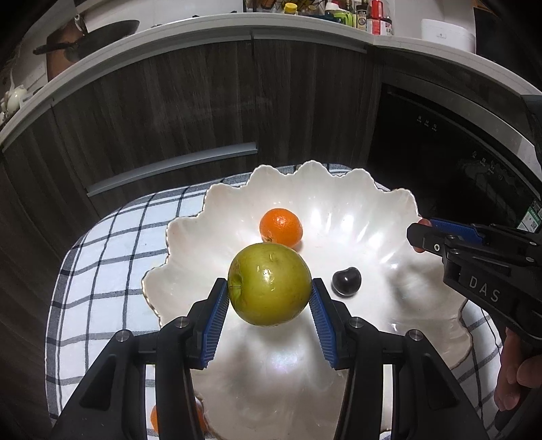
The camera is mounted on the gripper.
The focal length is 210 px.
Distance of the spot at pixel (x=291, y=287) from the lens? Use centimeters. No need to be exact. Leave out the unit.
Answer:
10
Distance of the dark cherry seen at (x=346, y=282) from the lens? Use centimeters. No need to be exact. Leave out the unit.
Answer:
18
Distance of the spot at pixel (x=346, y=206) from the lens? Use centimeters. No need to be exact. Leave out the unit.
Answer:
25
